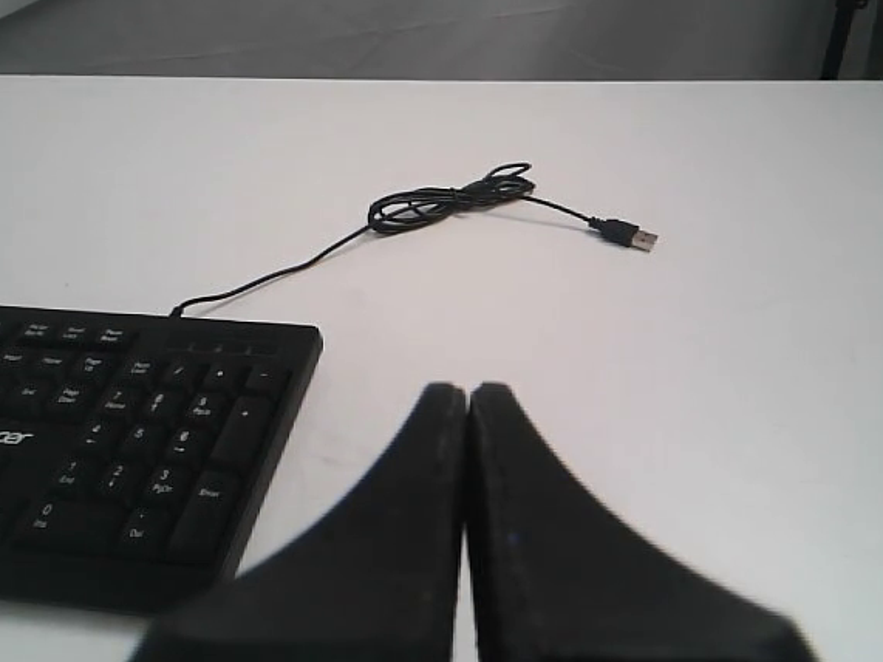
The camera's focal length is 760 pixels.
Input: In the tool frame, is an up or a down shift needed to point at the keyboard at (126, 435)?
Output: down
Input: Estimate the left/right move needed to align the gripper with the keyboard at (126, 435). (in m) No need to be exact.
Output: left 0.14 meters
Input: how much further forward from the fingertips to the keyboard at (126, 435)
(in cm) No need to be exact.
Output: 18 centimeters
